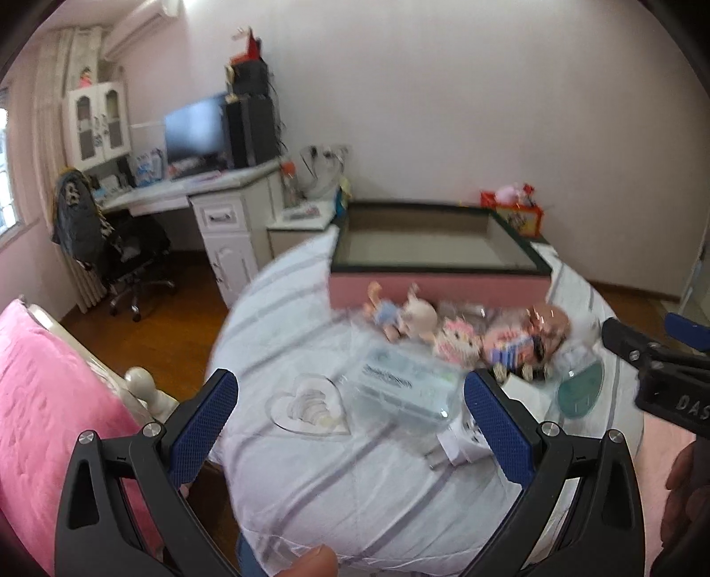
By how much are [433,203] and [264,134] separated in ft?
3.70

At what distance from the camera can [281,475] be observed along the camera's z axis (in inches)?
6.51

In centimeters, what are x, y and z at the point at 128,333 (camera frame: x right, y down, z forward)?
(-138.0, 26.0, 129.0)

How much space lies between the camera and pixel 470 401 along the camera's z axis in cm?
9.9

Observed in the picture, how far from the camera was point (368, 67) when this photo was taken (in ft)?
3.50

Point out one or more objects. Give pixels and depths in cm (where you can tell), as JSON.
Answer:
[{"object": "clear floss box", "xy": [406, 384]}, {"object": "pink bed", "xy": [48, 399]}, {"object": "small doll", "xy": [391, 313], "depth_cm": 28.1}]

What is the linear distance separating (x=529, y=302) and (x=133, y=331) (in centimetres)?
189.1

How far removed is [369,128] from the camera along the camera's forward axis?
1.28 metres

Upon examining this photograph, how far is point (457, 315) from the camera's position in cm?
28.3

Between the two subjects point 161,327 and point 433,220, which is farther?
point 161,327

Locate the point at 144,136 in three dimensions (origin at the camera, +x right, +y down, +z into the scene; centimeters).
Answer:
(-161.5, -123.7, 144.3)

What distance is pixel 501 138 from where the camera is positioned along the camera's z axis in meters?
1.15

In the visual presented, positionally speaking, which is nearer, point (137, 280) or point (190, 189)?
point (190, 189)

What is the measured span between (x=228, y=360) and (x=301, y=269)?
0.597 feet

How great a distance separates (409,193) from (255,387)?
1.44 meters

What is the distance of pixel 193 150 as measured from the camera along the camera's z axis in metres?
1.32

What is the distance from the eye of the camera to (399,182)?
1.42 m

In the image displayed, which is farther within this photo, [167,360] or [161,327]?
[161,327]
